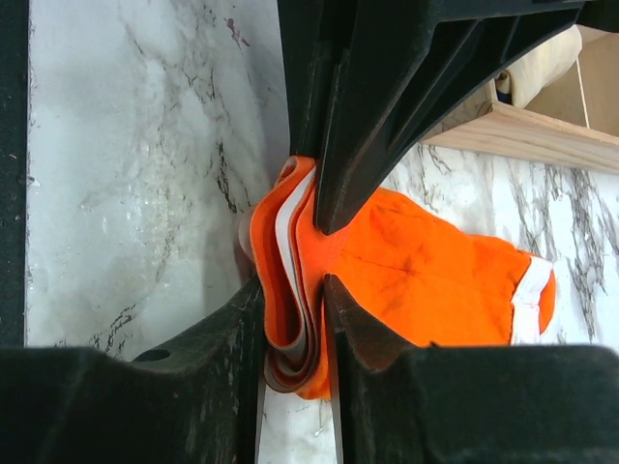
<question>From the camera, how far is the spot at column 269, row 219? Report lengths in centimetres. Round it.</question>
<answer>13</answer>
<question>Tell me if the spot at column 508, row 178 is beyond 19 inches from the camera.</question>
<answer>no</answer>
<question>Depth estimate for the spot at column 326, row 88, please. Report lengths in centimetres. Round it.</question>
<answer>11</answer>
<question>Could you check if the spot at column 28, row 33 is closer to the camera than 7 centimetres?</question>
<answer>no</answer>
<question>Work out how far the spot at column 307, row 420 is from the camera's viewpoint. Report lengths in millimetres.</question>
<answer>164</answer>
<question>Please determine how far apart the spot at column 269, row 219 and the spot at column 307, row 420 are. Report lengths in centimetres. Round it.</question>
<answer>9</answer>
